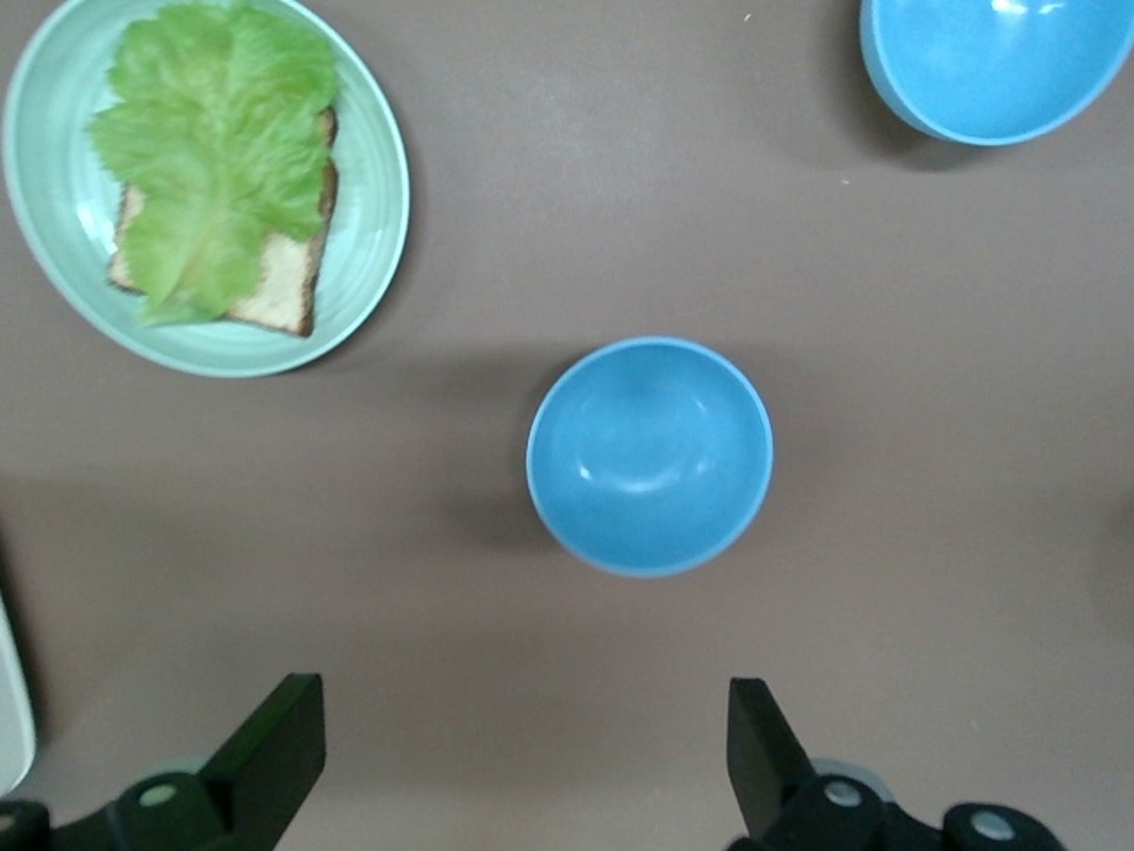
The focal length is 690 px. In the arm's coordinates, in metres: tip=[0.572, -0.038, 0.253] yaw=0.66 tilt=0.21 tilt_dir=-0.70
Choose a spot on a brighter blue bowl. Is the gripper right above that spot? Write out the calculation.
Brighter blue bowl: at (651, 433)
Spot straight below the gripper: (535, 431)
Gap right in the image ≈ 0.068 m
Gap up in the image ≈ -0.011 m
Image right, in the arm's axes = (cos(yaw), sin(yaw)) = (cos(0.66), sin(0.66)) = (0.790, 0.613)
Image up, in the arm's axes = (-sin(yaw), cos(yaw)) = (-0.613, 0.790)
Move = gap right * image right + gap up * image up = 0.068 * (0.790, 0.613) + (-0.011) * (-0.613, 0.790) = (0.060, 0.033) m
Goal = tip + move = (0.572, -0.038) + (0.060, 0.033) = (0.632, -0.005) m
Distance to move = sqrt(0.060^2 + 0.033^2) = 0.068 m
Lined up (within 0.02 m)? 0.068 >= 0.02, so no
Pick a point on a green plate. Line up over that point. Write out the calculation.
Green plate: at (64, 199)
Spot straight below the gripper: (535, 431)
Gap right in the image ≈ -0.243 m
Gap up in the image ≈ 0.127 m
Image right, in the arm's axes = (cos(yaw), sin(yaw)) = (cos(0.66), sin(0.66)) = (0.790, 0.613)
Image up, in the arm's axes = (-sin(yaw), cos(yaw)) = (-0.613, 0.790)
Move = gap right * image right + gap up * image up = -0.243 * (0.790, 0.613) + 0.127 * (-0.613, 0.790) = (-0.270, -0.049) m
Goal = tip + move = (0.572, -0.038) + (-0.270, -0.049) = (0.302, -0.087) m
Distance to move = sqrt((-0.270)^2 + (-0.049)^2) = 0.274 m
Lined up before the move (within 0.02 m)? 0.274 >= 0.02, so no
